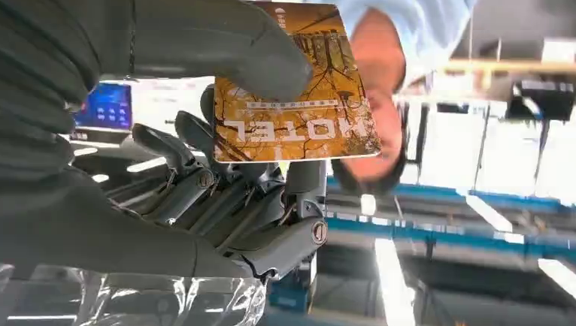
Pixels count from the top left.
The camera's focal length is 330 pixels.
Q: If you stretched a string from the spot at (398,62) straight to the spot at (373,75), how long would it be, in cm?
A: 6.0 cm
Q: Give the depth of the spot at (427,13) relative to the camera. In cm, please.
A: 66.2 cm
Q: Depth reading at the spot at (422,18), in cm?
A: 66.5 cm
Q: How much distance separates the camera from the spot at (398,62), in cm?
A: 70.2 cm
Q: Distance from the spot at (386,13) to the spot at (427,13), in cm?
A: 8.3 cm
